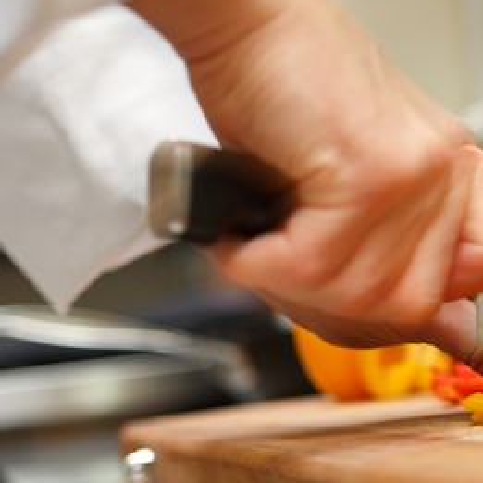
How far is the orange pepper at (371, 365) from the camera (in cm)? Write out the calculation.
Opposite edges: (293, 339), (451, 364)
True size ≈ 11.0 cm
Apparent size = √((451 − 293)² + (364 − 339)²) = 160 px
Focal length ≈ 1310 px
Distance from the camera = focal length × true size ÷ apparent size = 1310 × 11.0 ÷ 160 = 90.1 cm
